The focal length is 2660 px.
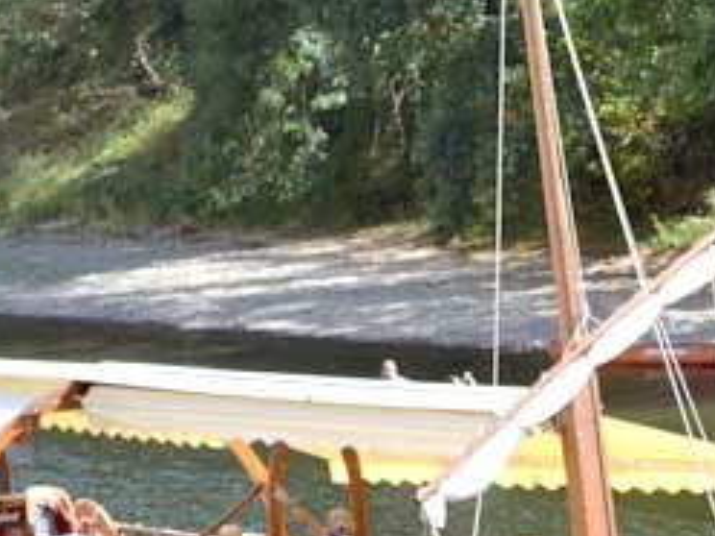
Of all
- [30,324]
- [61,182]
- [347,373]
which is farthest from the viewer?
[61,182]

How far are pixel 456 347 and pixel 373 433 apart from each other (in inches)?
1116

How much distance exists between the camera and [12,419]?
25007 millimetres

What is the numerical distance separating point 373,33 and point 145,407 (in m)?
35.1

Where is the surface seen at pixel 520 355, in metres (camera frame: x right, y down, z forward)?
(3.02, 1.63, 49.22)

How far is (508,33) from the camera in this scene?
55.5m

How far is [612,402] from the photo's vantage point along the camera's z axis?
44721mm

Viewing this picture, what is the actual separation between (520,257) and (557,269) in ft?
119

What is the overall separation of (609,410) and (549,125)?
879 inches

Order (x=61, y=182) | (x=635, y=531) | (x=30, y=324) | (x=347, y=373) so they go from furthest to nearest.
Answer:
1. (x=61, y=182)
2. (x=30, y=324)
3. (x=347, y=373)
4. (x=635, y=531)

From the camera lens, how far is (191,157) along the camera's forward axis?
65865mm

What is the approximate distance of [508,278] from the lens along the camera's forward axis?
5651 centimetres

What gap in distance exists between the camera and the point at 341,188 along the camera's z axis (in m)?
66.5

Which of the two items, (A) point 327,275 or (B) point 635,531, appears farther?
(A) point 327,275

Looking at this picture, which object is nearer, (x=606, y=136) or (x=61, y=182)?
(x=606, y=136)

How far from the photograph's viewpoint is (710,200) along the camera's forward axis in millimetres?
55053

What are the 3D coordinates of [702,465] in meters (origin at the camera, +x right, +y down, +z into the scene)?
(3.08, 1.77, 23.66)

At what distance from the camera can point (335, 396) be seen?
22671mm

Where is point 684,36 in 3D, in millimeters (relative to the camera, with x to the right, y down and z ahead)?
(6296, -4468, 50964)

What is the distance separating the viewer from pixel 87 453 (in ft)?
134

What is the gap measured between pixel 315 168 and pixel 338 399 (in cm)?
4406

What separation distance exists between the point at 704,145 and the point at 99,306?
13884 millimetres

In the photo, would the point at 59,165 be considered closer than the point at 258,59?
No
